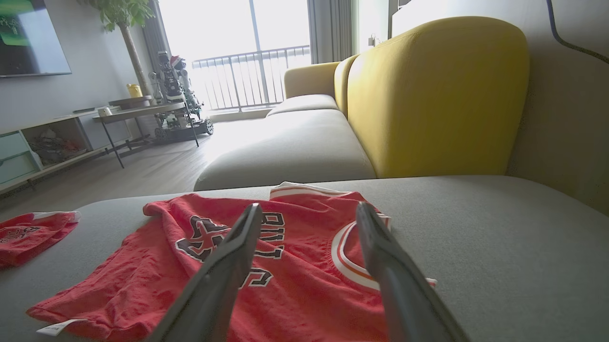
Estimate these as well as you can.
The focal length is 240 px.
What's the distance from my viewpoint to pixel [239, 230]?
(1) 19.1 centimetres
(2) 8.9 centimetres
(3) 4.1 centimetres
2
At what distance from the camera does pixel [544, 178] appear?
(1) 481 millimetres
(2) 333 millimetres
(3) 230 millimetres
1
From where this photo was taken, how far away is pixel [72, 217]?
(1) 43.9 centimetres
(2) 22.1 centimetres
1
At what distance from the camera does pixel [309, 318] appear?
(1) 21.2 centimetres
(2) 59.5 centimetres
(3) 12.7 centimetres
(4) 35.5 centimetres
1
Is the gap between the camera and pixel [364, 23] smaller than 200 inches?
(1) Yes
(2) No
1
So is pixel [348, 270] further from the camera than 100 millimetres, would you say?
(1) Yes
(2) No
1
